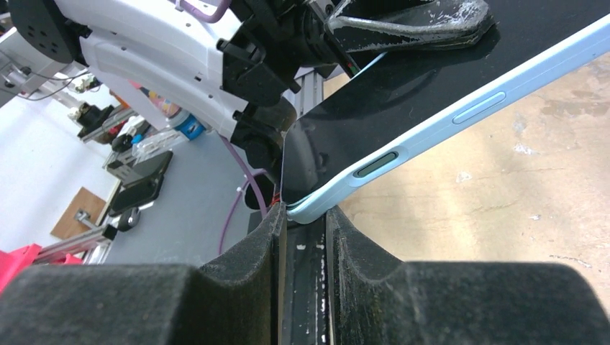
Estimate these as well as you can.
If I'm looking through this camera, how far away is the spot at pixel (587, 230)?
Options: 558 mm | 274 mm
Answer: 274 mm
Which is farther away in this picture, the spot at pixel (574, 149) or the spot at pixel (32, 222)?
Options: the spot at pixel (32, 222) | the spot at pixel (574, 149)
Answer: the spot at pixel (32, 222)
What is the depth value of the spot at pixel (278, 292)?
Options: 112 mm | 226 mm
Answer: 112 mm
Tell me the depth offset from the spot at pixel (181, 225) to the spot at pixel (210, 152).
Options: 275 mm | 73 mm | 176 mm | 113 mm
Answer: 113 mm
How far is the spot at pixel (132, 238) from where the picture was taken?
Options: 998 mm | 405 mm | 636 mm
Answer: 636 mm
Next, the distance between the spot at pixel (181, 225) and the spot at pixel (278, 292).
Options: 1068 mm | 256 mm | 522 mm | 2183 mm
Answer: 522 mm
